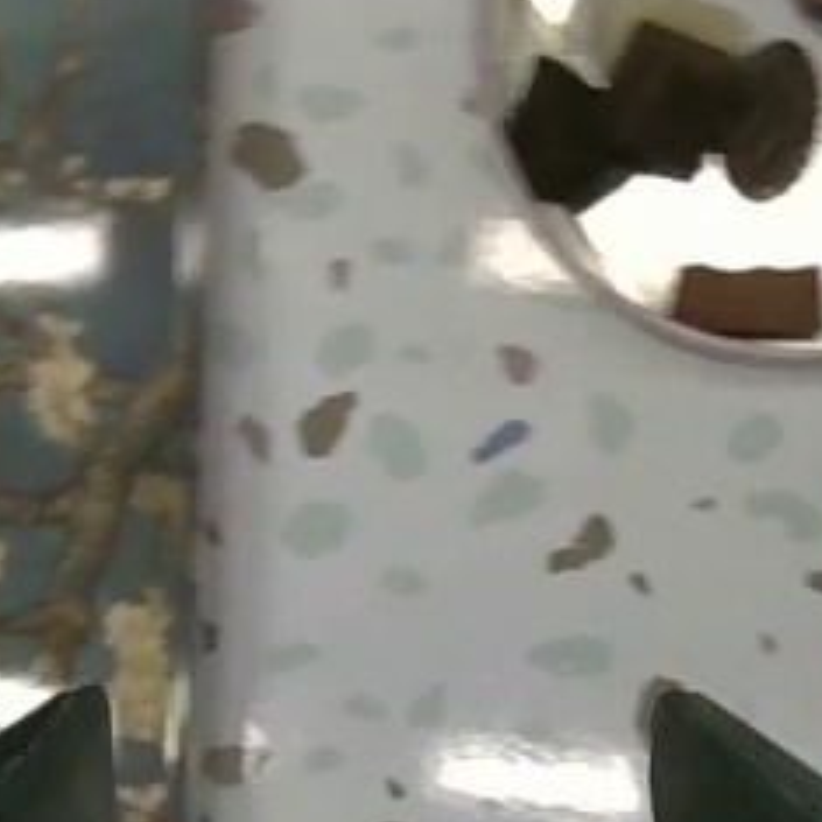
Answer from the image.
How long would the dark round chocolate near [771, 92] be if I held it up to a ruler? Give it in inches. Use a full sentence. Lengthwise, the dark round chocolate near [771, 92] comes in at around 1.3 inches.
Is the dark round chocolate near [771, 92]'s width bigger than 0.3 inches? yes
Tell me the distance from the viewpoint to the dark round chocolate near [771, 92]. Give it in inches. Use a full sentence. The depth of the dark round chocolate near [771, 92] is 11.9 inches.
